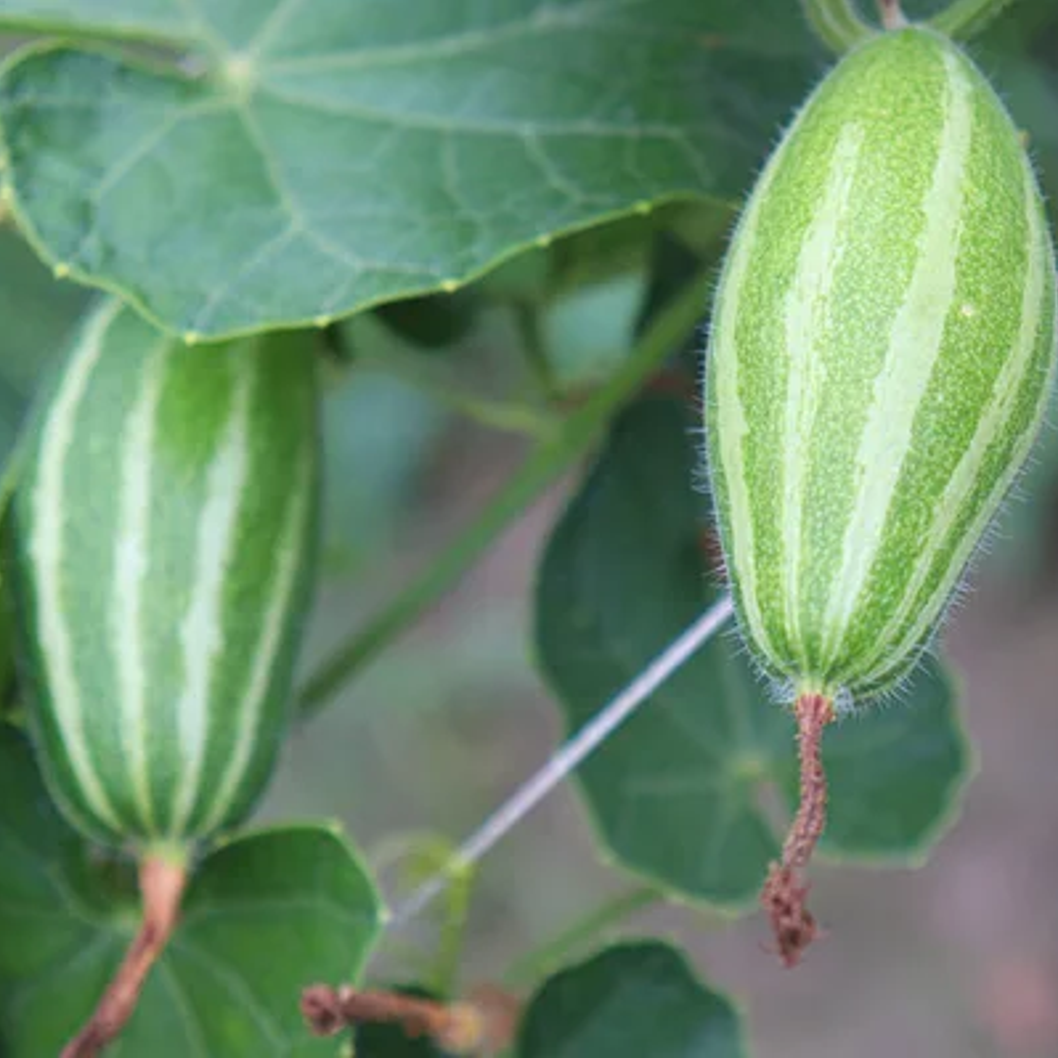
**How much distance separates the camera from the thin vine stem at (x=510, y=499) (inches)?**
14.9 inches

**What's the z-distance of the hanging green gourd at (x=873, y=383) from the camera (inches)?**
10.6 inches

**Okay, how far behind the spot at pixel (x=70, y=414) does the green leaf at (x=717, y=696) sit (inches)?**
2.1 inches

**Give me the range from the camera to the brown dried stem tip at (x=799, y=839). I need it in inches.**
10.5 inches

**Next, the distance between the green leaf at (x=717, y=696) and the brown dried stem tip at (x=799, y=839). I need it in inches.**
5.0 inches

